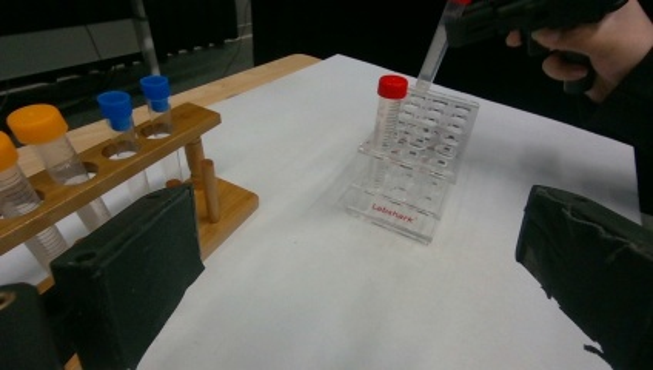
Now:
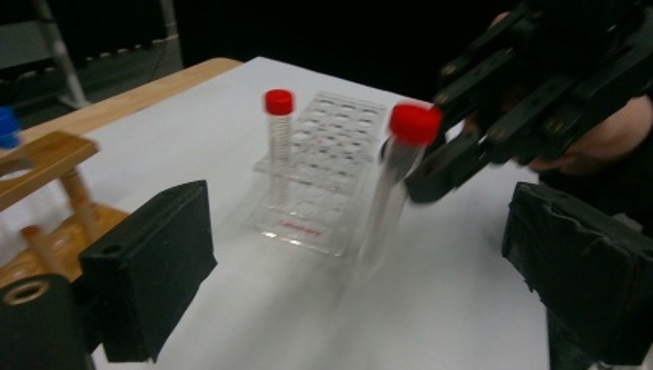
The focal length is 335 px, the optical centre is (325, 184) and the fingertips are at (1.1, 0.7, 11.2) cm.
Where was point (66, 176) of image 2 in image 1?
[193, 143]
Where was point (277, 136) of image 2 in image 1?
[385, 120]
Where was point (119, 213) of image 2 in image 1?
[225, 183]
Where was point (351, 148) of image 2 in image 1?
[447, 140]
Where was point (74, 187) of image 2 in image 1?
[195, 154]
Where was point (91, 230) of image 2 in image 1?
[212, 192]
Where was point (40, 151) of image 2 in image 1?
[178, 118]
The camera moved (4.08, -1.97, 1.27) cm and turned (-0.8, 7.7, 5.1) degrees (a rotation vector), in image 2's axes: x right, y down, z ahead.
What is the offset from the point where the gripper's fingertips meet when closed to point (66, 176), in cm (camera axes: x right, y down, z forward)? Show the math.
In image 1: (193, 143)
Lens distortion: small
With the camera's turn undone = (193, 143) rotated by (0.8, -7.7, -5.1) degrees = (134, 150)
Disparity in x = 134 - 66 = 68 px
Pixels from centre = 134 - 325 = -191 px
Depth = (focal length * move right - pixels from centre * move ahead) / disparity = (335 * 4.08 - (-191) * 1.27) / 68 = (1366.8 - (-242.57)) / 68 = 1609.37 / 68 = 23.7 cm
Right of the camera: about -18.5 cm
Down from the camera: about -0.6 cm
From the fingertips = (right, down, depth) - fingertips = (-18.5, -0.6, 23.7) - (1.1, 0.7, 11.2) = (-19.6, -1.3, 12.5) cm
Between the fingers? no
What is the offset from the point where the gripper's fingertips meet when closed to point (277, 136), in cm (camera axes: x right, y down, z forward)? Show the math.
In image 1: (385, 120)
Lens distortion: small
With the camera's turn undone = (385, 120) rotated by (0.8, -7.7, -5.1) degrees = (333, 113)
Disparity in x = 333 - 277 = 56 px
Pixels from centre = 333 - 325 = 8 px
Depth = (focal length * move right - pixels from centre * move ahead) / disparity = (335 * 4.08 - 8 * 1.27) / 56 = (1366.8 - 10.16) / 56 = 1356.64 / 56 = 24.2 cm
Right of the camera = (x - centre x) * depth / focal length = (277 - 325) * 24.2 / 335 = -3.5 cm
Down from the camera = (y - centre y) * depth / focal length = (136 - 184) * 24.2 / 335 = -3.5 cm
From the fingertips = (right, down, depth) - fingertips = (-3.5, -3.5, 24.2) - (1.1, 0.7, 11.2) = (-4.6, -4.2, 13.0) cm
Between the fingers? no
